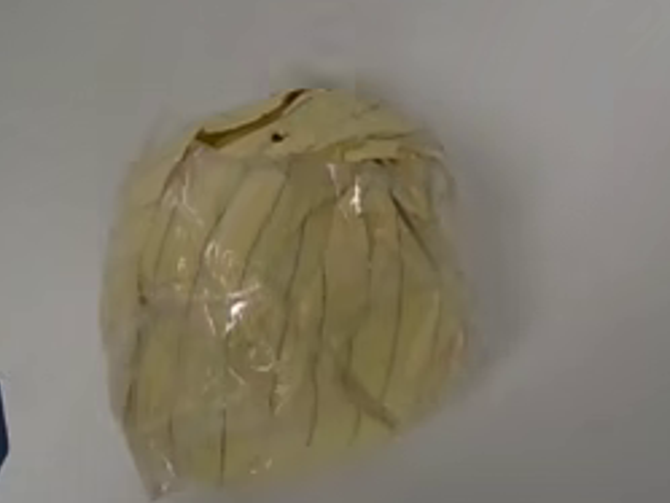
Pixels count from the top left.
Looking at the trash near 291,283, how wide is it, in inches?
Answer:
Roughly 2.3 inches
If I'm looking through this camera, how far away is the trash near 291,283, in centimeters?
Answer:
Roughly 15.3 centimeters
